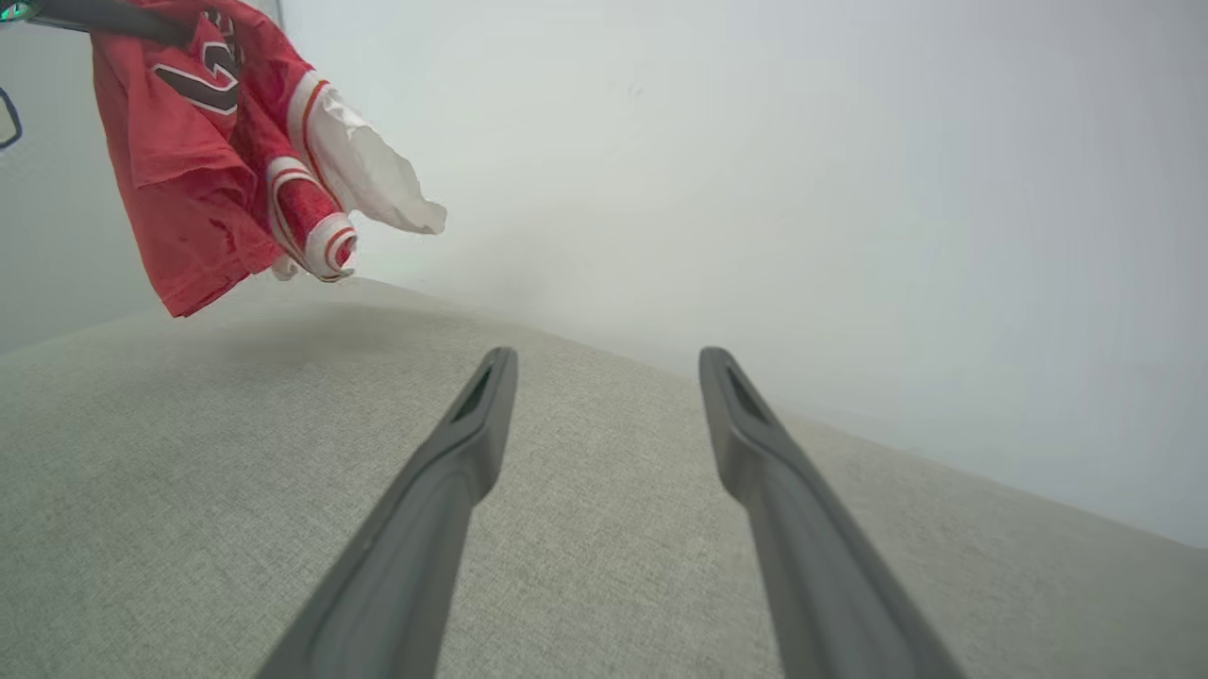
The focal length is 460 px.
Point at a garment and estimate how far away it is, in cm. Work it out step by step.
Location: (249, 158)
Opposite edges: (116, 178), (345, 103)
Span in pixels = sqrt((345 - 116)^2 + (178 - 103)^2) = 241 px
Actual span ≈ 16.0 cm
Distance from the camera = focal length * actual span / span in pixels = 460 * 16.0 / 241 = 30.5 cm
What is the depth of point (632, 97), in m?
0.54
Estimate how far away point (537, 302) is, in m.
0.70
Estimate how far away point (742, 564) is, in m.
0.25
